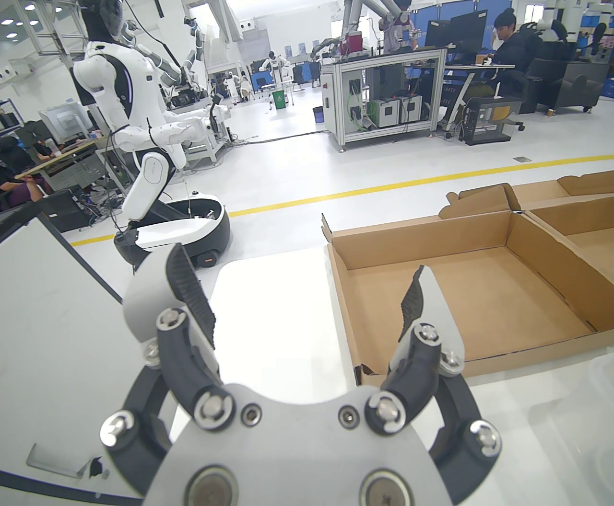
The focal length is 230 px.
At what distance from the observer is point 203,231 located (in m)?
1.45

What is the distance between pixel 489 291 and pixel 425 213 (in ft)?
5.01

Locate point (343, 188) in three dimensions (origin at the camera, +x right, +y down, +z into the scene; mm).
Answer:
(420, -641, 2161)

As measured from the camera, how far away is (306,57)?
579.1 centimetres

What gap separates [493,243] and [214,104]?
1191 mm

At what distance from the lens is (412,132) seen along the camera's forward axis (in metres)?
2.97

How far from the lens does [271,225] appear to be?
75.24 inches

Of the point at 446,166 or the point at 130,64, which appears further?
the point at 446,166

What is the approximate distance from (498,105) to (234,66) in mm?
6506

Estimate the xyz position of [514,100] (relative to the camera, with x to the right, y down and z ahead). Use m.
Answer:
(2.245, -1.626, 2.174)

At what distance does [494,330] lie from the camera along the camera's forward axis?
284 millimetres

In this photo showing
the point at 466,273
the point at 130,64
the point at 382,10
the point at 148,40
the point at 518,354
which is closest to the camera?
the point at 518,354

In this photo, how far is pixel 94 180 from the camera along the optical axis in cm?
299.0

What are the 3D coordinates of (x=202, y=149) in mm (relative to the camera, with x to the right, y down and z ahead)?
(-1426, -1584, 3329)

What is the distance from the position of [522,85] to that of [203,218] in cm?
353.6

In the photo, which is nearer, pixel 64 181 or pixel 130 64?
pixel 130 64

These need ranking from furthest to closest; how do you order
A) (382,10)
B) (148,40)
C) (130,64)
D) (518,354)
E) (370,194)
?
(148,40) → (382,10) → (370,194) → (130,64) → (518,354)

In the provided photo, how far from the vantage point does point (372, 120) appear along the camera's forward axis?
9.269 feet

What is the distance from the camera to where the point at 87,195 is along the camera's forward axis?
2587mm

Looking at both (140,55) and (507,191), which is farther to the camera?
(140,55)

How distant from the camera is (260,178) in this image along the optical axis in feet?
8.88

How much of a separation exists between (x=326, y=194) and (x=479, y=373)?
79.63 inches

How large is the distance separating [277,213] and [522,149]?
8.408 feet
